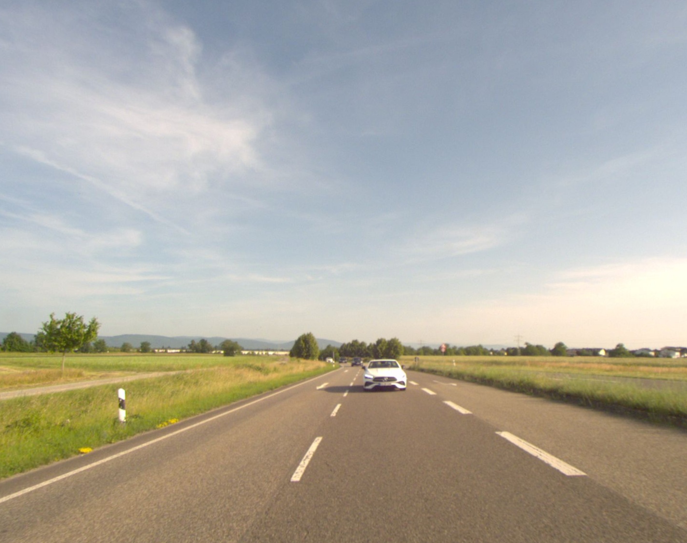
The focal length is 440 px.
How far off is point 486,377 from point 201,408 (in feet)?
47.9

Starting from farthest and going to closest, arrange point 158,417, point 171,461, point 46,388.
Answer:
point 46,388
point 158,417
point 171,461

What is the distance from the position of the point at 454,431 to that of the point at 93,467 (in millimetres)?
6808

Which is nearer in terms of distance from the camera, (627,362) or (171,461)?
(171,461)

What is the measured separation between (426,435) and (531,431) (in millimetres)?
2235

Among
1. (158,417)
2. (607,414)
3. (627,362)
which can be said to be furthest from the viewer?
(627,362)

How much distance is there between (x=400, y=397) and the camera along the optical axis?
16.2 m

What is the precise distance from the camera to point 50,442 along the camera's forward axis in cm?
906

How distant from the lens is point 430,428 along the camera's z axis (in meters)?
9.25

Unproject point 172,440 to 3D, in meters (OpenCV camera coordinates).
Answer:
(-3.71, 3.66, 9.19)

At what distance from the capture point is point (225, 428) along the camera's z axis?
10.5m

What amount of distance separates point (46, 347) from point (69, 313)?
2.96 meters

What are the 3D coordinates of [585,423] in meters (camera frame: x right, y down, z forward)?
(5.46, 3.38, 9.17)

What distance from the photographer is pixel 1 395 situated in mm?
19755

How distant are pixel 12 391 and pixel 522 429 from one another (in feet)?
77.9

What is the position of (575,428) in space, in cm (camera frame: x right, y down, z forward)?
(504, 334, 878)

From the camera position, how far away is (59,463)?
7017 mm

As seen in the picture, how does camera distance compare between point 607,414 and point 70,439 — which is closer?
point 70,439

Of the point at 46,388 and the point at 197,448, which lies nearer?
the point at 197,448

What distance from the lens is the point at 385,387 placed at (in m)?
19.4

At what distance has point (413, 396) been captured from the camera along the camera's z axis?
16.5m

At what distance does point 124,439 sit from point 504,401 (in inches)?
448

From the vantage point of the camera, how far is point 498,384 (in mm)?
19611
